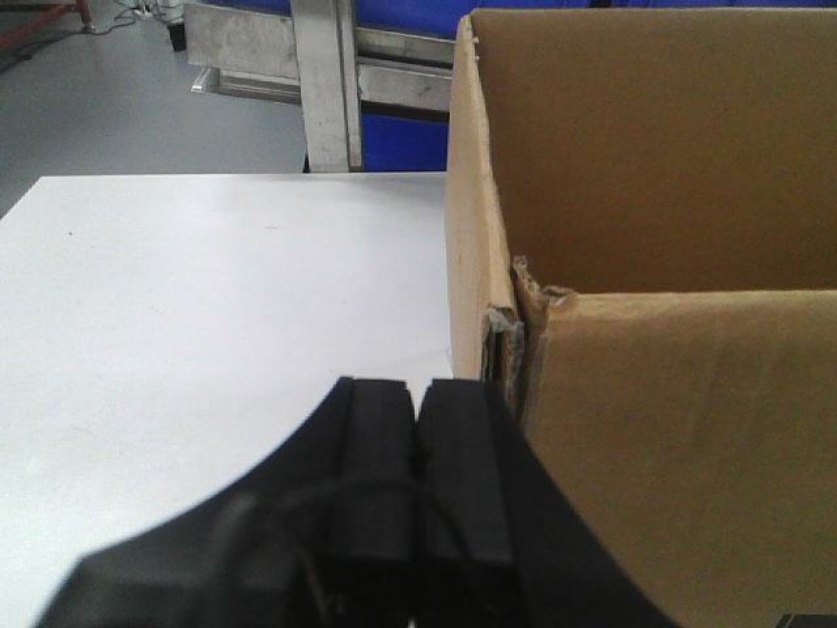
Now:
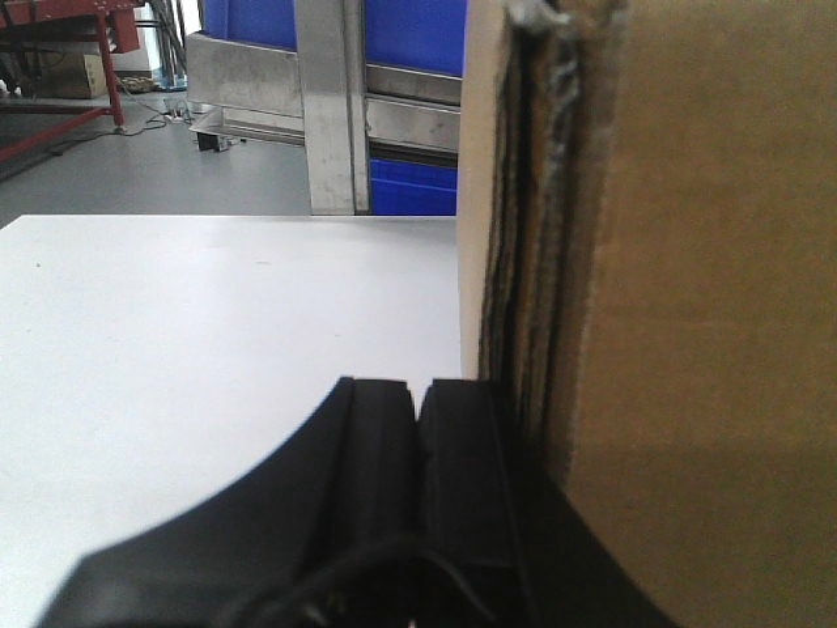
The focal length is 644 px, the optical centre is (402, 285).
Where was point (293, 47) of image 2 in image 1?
[288, 12]
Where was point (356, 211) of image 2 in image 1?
[350, 167]
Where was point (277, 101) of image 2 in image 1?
[273, 63]
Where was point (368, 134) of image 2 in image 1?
[360, 97]
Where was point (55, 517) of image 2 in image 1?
[137, 471]
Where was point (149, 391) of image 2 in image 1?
[192, 359]
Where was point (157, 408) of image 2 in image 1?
[201, 375]
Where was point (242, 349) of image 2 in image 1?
[264, 317]
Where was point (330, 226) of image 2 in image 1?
[328, 186]
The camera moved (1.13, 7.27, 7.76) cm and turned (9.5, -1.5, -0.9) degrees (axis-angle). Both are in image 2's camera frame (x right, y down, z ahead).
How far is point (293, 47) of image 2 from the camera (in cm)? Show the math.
Same point in image 1: (288, 12)
Lens distortion: small
Corrected for the turn = (288, 12) rotated by (-9.5, 1.5, 0.9) degrees = (314, 130)
Parallax in y = 130 − 47 = 83 px
Pixels from centre = 130 − 285 = -155 px
Depth = (focal length × move down − pixels from centre × move ahead) ÷ parallax = (644 × 7.27 − (-155) × 7.76) ÷ 83 = (4681.88 − (-1202.8)) ÷ 83 = 5884.68 ÷ 83 = 70.9 cm
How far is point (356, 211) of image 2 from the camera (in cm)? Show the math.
Same point in image 1: (350, 167)
Lens distortion: small
Corrected for the turn = (350, 167) rotated by (-9.5, 1.5, 0.9) degrees = (369, 275)
Parallax in y = 275 − 211 = 64 px
Pixels from centre = 275 − 285 = -10 px
Depth = (focal length × move down − pixels from centre × move ahead) ÷ parallax = (644 × 7.27 − (-10) × 7.76) ÷ 64 = (4681.88 − (-77.6)) ÷ 64 = 4759.48 ÷ 64 = 74.4 cm
